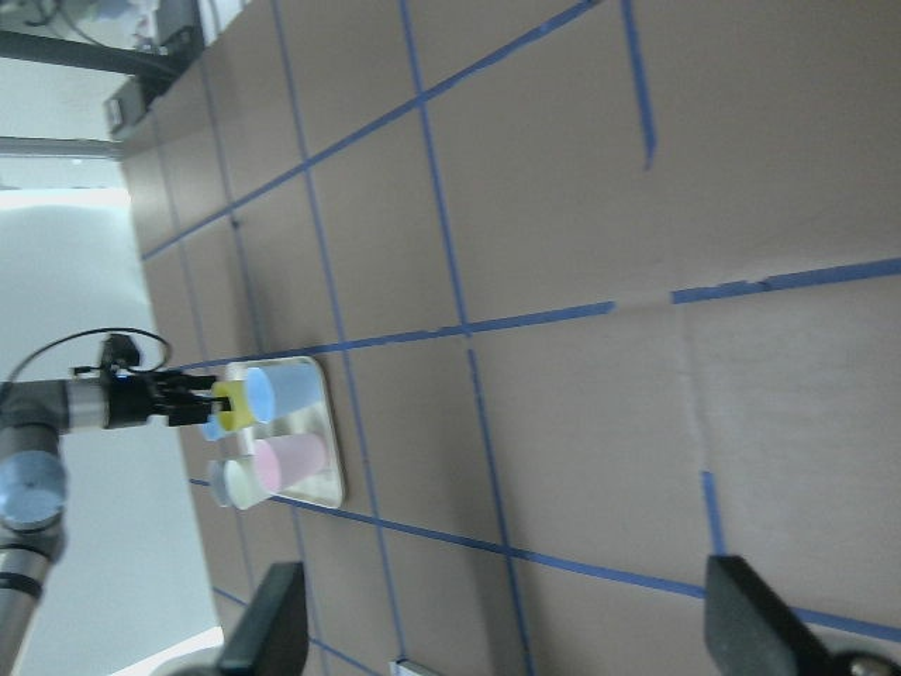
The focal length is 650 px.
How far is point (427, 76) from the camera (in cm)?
66.2
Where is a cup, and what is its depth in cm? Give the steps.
Pixel: (292, 458)
Edge pixels: (256, 468), (327, 456)
Size in pixels = √((327 - 256)² + (468 - 456)²) = 72 px
Real size ≈ 9.7 cm
Depth = focal length · real size / size in pixels = 650 · 9.7 / 72 = 87.6 cm
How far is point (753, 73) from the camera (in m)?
0.434
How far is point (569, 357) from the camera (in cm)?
58.7
